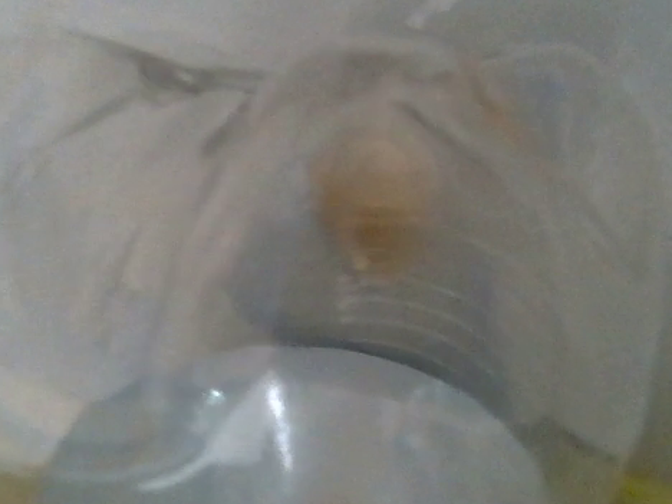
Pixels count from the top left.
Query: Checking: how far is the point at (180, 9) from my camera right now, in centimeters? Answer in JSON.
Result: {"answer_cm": 8.7}
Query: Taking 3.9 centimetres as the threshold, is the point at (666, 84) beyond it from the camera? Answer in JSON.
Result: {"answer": true}
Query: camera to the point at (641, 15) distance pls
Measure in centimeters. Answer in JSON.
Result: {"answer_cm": 8.2}
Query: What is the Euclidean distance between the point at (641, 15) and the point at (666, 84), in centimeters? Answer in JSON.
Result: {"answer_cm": 1.0}
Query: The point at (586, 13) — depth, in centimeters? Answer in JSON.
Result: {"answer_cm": 8.4}
